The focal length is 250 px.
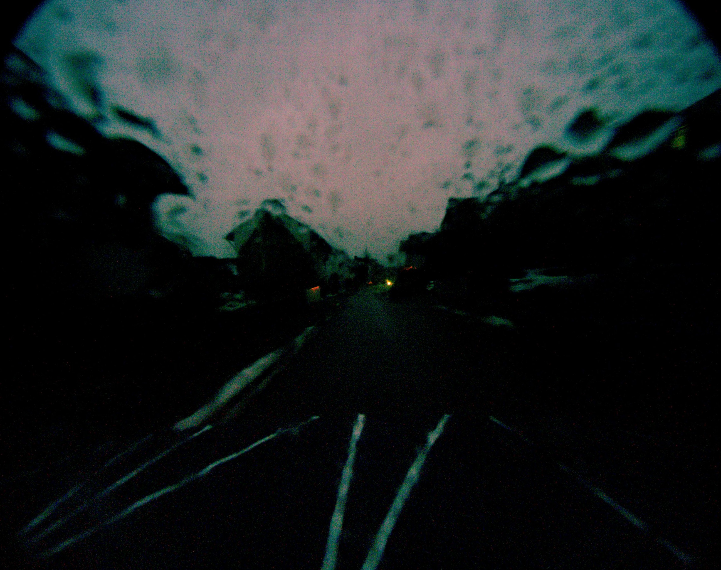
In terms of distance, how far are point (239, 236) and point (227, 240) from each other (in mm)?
1531

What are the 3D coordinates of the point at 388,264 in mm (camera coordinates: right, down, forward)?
(4778, -4215, 45804)

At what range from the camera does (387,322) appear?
11081mm

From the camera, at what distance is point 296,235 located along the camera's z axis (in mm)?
28521

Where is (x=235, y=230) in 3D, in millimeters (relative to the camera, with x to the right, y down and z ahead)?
(-14133, -6358, 28223)

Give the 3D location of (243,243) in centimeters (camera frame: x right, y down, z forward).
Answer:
(-1333, -500, 2850)

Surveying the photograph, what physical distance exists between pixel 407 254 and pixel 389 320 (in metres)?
51.8

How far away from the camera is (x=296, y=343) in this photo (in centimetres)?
706

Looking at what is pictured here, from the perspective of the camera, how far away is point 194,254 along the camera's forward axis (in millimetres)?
10104

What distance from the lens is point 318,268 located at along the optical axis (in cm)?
3328

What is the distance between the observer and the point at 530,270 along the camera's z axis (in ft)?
52.1

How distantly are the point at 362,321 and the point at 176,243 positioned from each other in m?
7.86

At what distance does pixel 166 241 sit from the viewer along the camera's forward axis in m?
9.09

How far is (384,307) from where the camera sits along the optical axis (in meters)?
17.5

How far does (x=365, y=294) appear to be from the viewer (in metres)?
38.0
